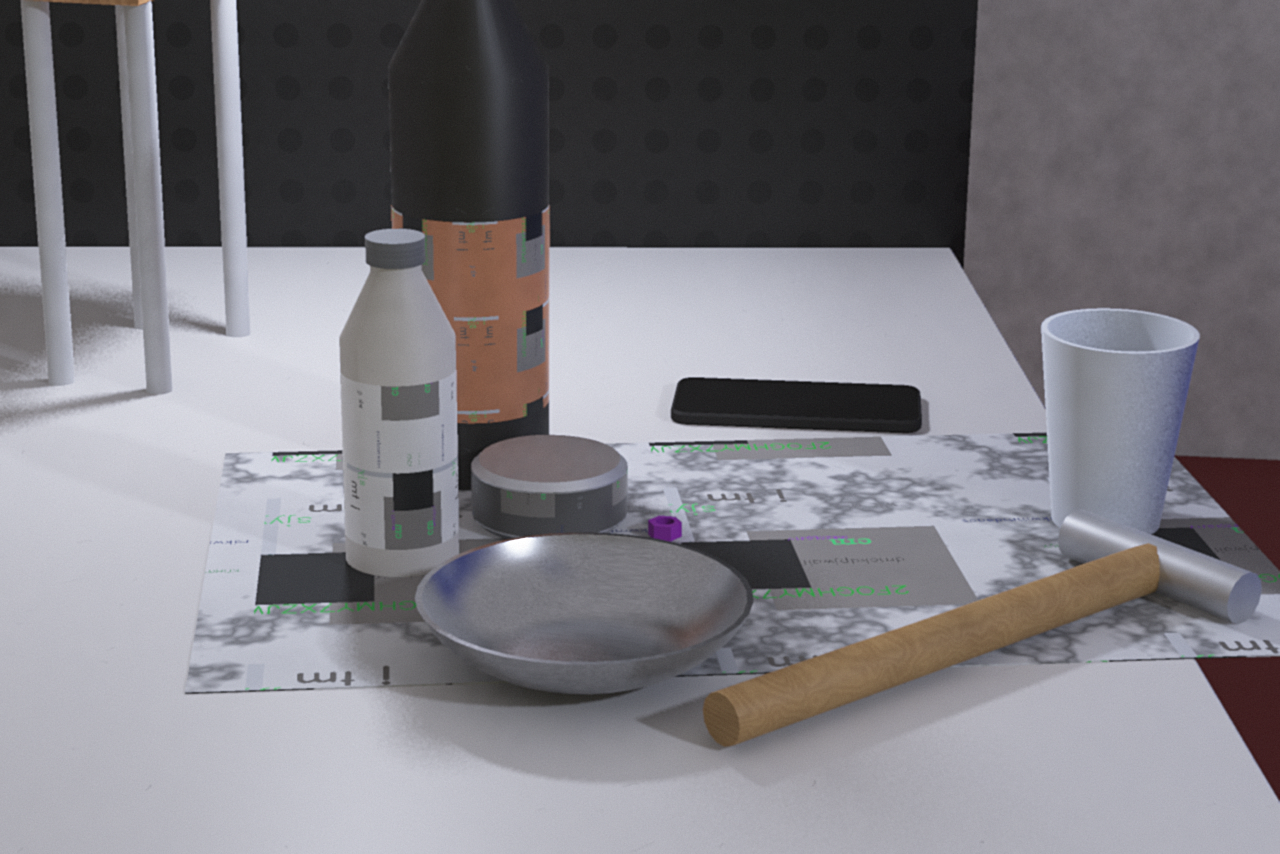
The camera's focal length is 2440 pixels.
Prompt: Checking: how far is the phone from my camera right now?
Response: The distance between the lens and the phone is 1.50 meters.

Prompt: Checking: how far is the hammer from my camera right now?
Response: The distance between the lens and the hammer is 1.15 meters.

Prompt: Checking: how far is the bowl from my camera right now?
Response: The distance between the lens and the bowl is 1.20 meters.

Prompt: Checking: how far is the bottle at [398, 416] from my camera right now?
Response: The distance between the lens and the bottle at [398, 416] is 1.22 meters.

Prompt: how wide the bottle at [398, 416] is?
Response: Width-wise, the bottle at [398, 416] comes in at 0.06 meters.

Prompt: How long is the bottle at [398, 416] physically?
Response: Physically, the bottle at [398, 416] is about 0.18 meters in length.

